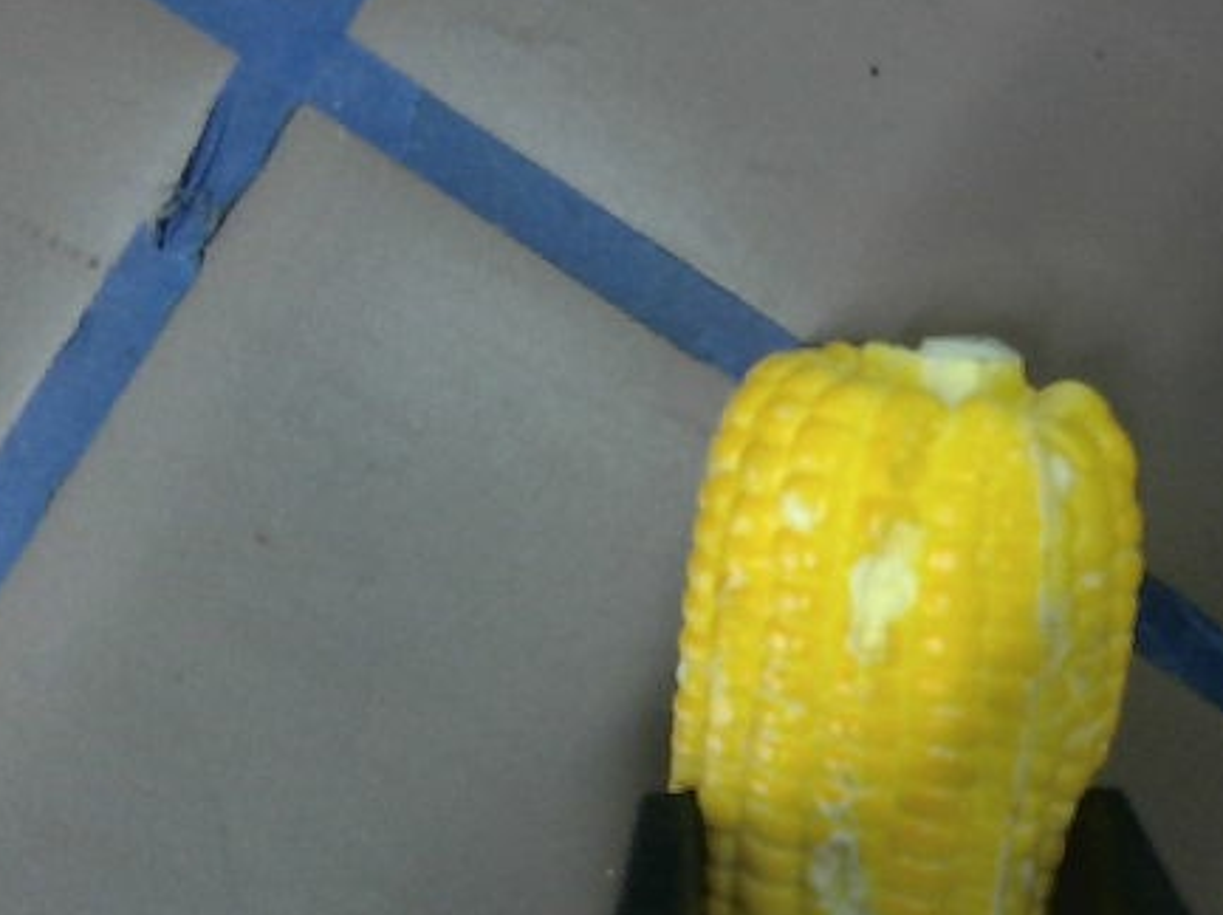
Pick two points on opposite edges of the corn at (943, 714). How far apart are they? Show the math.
Physical size: about 4.6 cm
Edge pixels: (679, 691), (1110, 729)
Apparent size = sqrt((1110 - 679)^2 + (729 - 691)^2) = 433 px
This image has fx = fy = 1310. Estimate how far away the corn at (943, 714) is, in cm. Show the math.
Distance from the camera = focal length * physical size / apparent size = 1310 * 4.6 / 433 = 13.9 cm
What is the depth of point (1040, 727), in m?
0.133
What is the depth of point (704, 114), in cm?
17.1
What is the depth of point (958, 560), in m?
0.127
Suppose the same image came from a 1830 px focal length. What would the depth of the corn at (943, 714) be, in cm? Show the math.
Distance from the camera = focal length * physical size / apparent size = 1830 * 4.6 / 433 = 19.4 cm
